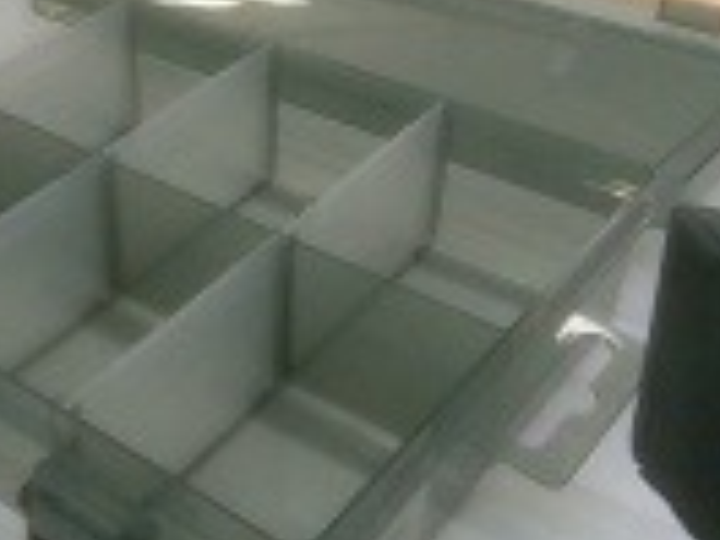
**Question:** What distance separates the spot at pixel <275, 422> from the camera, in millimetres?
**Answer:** about 254 millimetres

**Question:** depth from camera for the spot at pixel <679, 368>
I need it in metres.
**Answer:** about 0.105 metres

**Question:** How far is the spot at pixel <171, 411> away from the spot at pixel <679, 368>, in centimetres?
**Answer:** about 13.8 centimetres

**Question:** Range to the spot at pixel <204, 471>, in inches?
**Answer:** about 9.5 inches

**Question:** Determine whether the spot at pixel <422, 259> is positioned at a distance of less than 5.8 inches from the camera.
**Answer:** nope

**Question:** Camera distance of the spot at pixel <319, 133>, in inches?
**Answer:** about 12.3 inches

